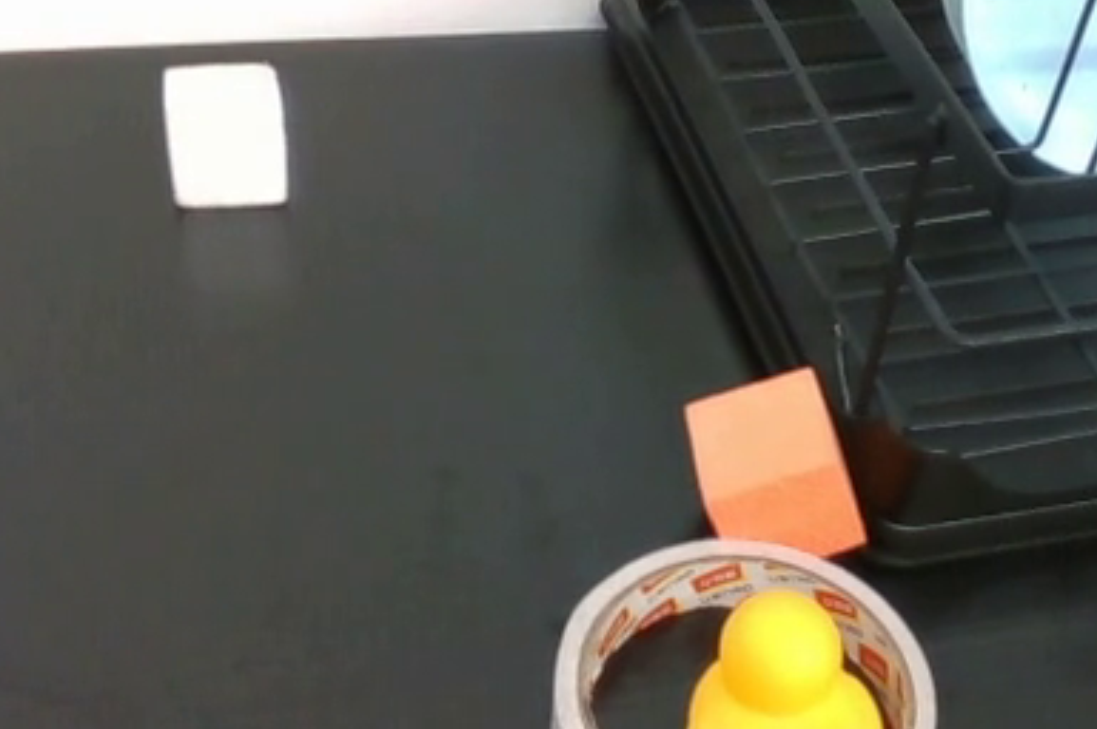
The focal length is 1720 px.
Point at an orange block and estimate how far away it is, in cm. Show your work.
Pixel: (776, 485)
Opposite edges: (744, 385), (793, 546)
Size in pixels = √((793 - 744)² + (546 - 385)²) = 168 px
Physical size ≈ 4.7 cm
Distance = focal length × physical size / size in pixels = 1720 × 4.7 / 168 = 48.1 cm
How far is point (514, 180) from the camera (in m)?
0.609
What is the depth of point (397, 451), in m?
0.503
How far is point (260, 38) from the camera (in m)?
0.670
